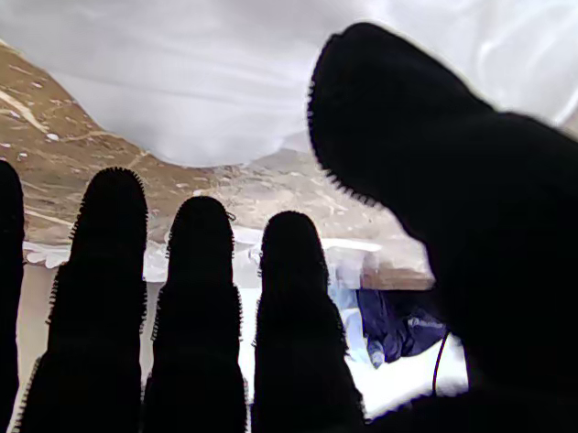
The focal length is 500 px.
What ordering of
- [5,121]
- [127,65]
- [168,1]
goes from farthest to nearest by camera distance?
[5,121], [127,65], [168,1]

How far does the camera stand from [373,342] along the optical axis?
120.1cm

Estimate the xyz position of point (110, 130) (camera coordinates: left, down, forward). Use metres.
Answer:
(0.067, -0.032, 0.179)

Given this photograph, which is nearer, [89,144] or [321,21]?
[321,21]

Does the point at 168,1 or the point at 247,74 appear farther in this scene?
the point at 247,74

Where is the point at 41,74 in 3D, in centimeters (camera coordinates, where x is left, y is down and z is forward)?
(7.5, -4.3, 14.0)

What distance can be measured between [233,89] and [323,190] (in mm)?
125

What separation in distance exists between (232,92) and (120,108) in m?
0.040

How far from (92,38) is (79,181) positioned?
140 millimetres

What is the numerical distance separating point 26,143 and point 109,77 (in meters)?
0.078

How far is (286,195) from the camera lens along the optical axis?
271mm

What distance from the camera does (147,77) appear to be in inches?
5.64

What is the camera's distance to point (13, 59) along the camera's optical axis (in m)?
0.131

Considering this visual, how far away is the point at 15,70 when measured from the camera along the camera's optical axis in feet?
0.454

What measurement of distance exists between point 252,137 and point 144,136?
0.041 metres

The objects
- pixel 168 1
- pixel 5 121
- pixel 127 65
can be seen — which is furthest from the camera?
pixel 5 121

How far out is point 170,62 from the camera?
0.447 feet

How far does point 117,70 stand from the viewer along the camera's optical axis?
0.138 metres

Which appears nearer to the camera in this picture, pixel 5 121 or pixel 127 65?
pixel 127 65

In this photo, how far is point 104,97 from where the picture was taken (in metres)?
0.154

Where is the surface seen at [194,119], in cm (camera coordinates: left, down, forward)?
(3.2, -3.3, 16.8)

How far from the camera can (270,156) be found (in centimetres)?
21.3
